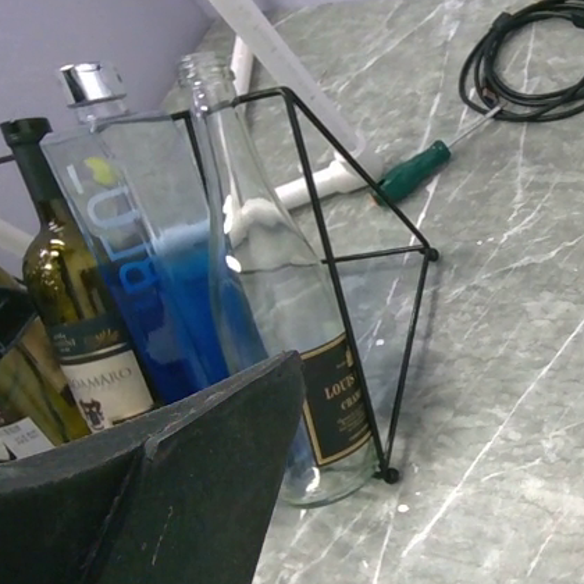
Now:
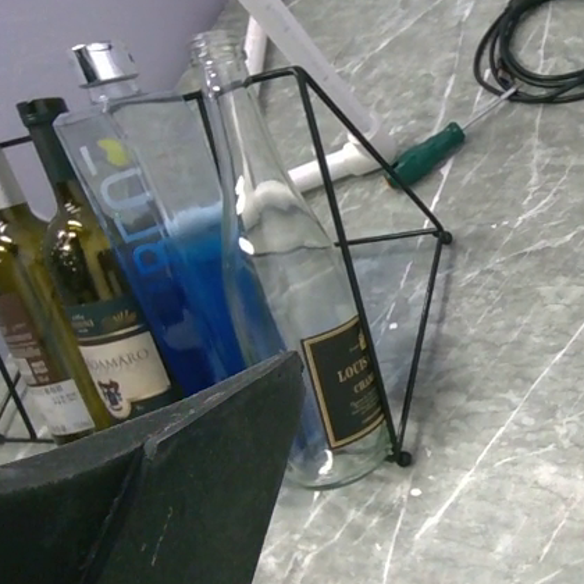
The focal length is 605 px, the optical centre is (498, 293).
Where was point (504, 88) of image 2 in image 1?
[488, 106]
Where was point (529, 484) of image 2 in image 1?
[515, 499]
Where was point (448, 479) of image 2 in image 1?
[435, 494]
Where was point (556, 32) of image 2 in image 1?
[540, 52]
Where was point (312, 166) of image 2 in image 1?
[298, 183]
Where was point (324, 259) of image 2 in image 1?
[311, 276]
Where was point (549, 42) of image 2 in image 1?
[533, 62]
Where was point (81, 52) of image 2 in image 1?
[69, 72]
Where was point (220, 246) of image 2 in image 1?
[207, 264]
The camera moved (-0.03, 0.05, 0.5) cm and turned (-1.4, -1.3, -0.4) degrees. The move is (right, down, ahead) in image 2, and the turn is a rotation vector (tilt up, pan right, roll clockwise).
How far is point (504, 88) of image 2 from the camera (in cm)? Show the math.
In image 1: (488, 106)
Lens distortion: small
Corrected for the turn = (488, 106) rotated by (1.4, 1.3, 0.4) degrees = (503, 90)
Parallax in y = 90 - 88 = 2 px, too small to triangulate
Depth by eye ≈ 59.1 cm
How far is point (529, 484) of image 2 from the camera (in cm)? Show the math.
In image 1: (515, 499)
Lens distortion: small
Corrected for the turn = (515, 499) rotated by (1.4, 1.3, 0.4) degrees = (527, 483)
Parallax in x = 527 - 529 = -2 px, too small to triangulate
Depth by eye ≈ 41.6 cm
